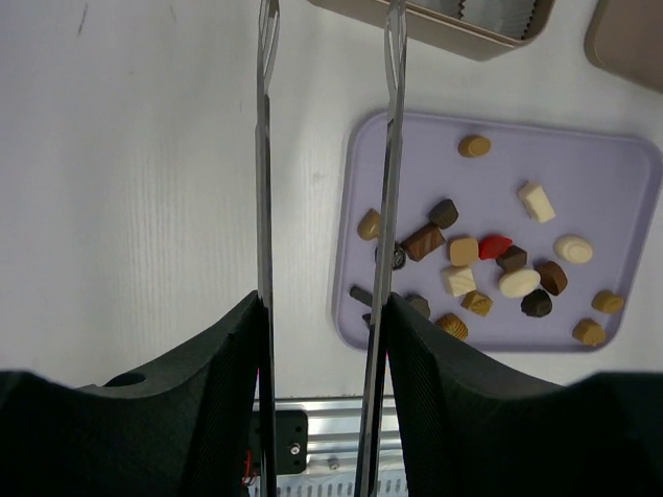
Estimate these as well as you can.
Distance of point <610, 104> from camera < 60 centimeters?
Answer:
Yes.
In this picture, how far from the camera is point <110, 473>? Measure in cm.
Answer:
4.6 centimeters.
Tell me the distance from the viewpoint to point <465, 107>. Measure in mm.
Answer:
358 millimeters.
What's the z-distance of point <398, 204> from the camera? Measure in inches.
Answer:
14.5 inches.
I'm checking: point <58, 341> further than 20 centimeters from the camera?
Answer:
Yes.
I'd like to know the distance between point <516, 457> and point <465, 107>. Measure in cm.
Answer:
35.6 centimeters.
